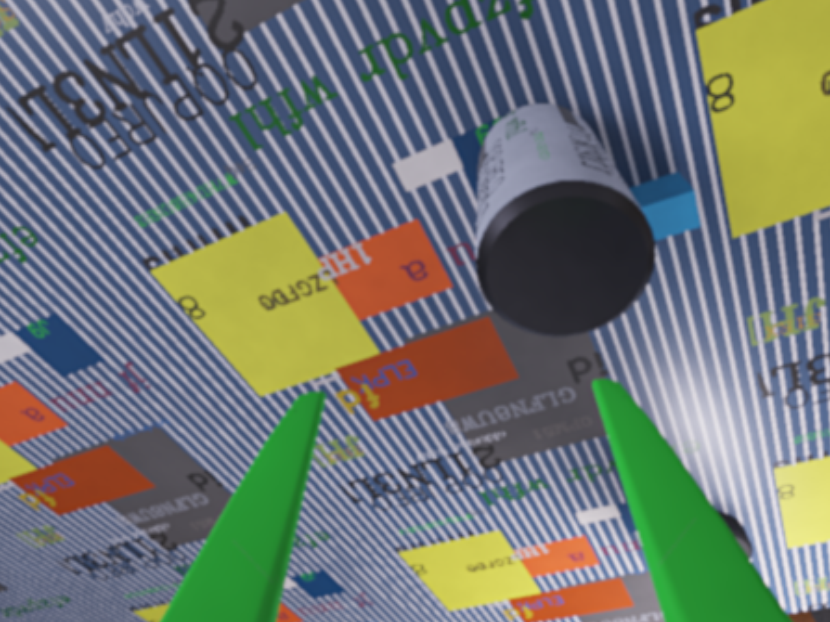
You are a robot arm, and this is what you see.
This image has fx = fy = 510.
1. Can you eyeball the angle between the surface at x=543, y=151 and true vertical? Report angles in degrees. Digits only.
0
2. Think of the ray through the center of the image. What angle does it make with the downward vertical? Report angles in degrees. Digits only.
35
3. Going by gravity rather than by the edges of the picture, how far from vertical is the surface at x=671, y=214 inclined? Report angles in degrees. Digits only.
90
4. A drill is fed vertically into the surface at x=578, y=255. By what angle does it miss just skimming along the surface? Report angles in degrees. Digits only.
90
